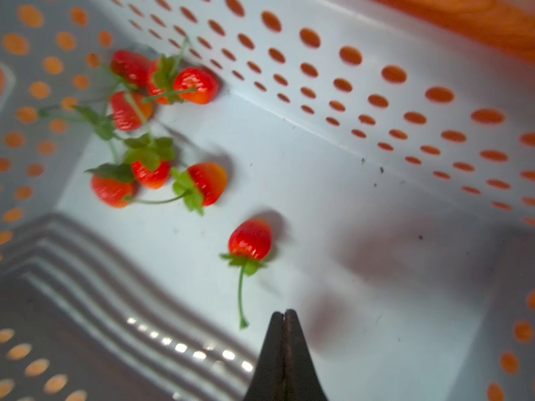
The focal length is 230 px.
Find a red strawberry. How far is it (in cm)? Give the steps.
Location: (129, 64)
Opposite edges: (124, 78), (139, 54)
Size in the image = √((139 − 124)² + (78 − 54)²) = 28 px
True size ≈ 1.8 cm
Distance = focal length × true size ÷ size in the image = 230 × 1.8 ÷ 28 = 14.8 cm
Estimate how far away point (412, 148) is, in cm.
10.4
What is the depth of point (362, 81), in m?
0.082
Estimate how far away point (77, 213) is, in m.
0.161
